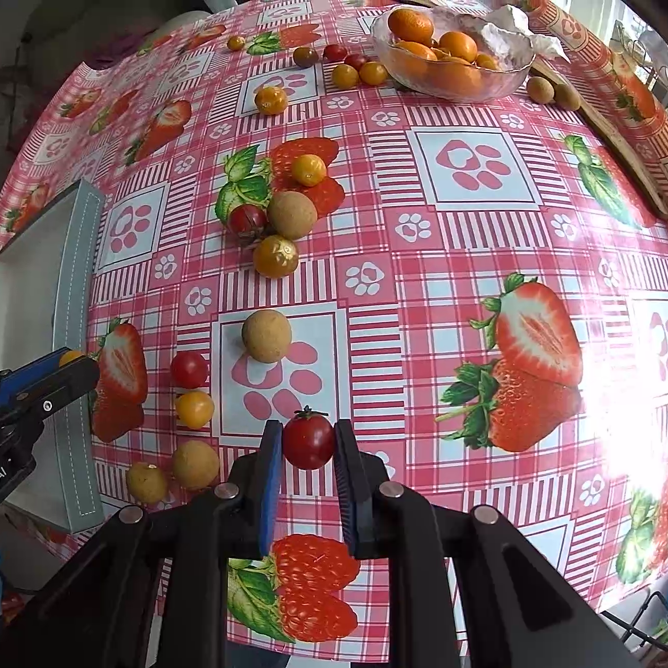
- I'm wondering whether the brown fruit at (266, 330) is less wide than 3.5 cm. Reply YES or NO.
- YES
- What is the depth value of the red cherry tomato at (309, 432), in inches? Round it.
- 4 in
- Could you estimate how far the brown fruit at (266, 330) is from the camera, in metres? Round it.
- 0.14 m
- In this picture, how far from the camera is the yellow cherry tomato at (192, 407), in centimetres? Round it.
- 15 cm
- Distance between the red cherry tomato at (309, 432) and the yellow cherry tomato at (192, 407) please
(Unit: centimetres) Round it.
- 7 cm
